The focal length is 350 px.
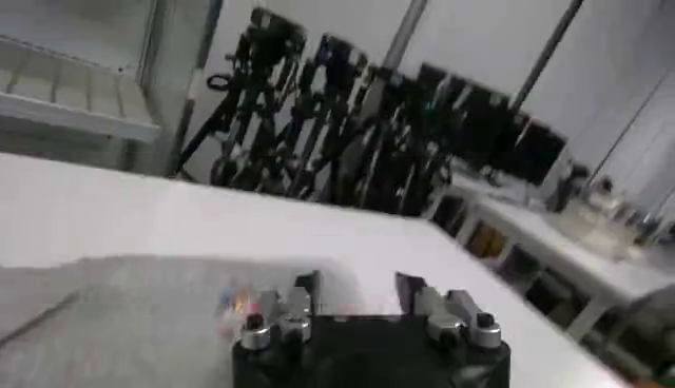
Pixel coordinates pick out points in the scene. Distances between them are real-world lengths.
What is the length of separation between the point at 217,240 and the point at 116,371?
18.2 centimetres

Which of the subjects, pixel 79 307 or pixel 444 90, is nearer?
pixel 79 307

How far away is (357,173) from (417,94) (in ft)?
1.212

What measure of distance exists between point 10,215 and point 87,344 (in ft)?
0.513

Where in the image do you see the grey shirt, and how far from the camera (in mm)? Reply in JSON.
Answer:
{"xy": [116, 316], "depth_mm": 252}

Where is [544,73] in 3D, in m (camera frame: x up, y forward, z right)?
(0.858, 2.364, 1.412)

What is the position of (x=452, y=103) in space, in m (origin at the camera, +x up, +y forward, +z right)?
(0.457, 1.674, 0.552)

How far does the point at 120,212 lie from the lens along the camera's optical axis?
36.0 cm

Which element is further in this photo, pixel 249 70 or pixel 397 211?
pixel 397 211

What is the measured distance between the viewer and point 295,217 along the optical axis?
1.714ft

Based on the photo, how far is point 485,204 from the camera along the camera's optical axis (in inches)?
53.10

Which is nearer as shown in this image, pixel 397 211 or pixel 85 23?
pixel 85 23

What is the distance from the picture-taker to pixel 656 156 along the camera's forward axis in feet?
9.496

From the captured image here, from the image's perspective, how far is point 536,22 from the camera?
215.2cm

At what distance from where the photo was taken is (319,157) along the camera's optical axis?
1.331 m

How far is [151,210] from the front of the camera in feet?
1.266

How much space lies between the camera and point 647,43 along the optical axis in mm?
2766

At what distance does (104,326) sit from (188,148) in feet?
3.183
